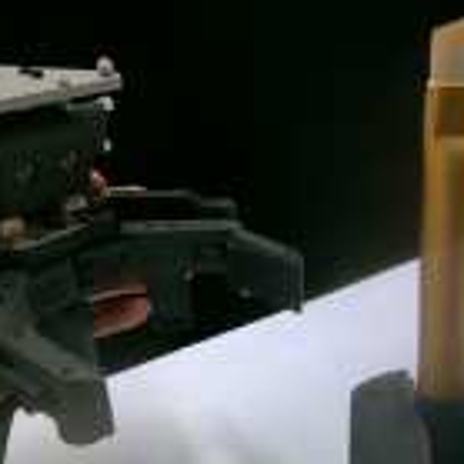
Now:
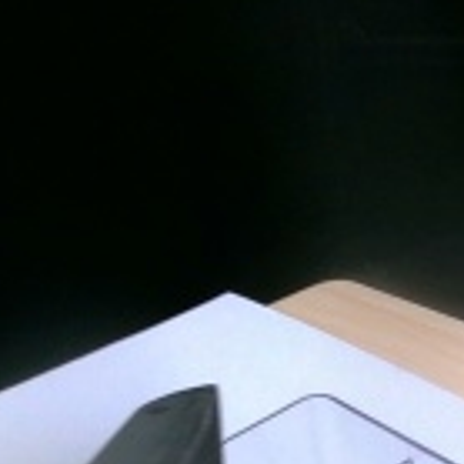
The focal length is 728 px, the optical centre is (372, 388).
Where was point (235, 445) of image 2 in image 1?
out of view
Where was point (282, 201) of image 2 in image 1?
out of view
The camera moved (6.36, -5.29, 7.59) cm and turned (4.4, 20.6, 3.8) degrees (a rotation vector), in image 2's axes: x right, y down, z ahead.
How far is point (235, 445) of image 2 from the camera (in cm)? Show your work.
In image 1: out of view, so can't triangulate
Estimated depth ≈ 21.3 cm
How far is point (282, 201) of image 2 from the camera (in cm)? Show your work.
In image 1: out of view, so can't triangulate
Estimated depth ≈ 100.1 cm
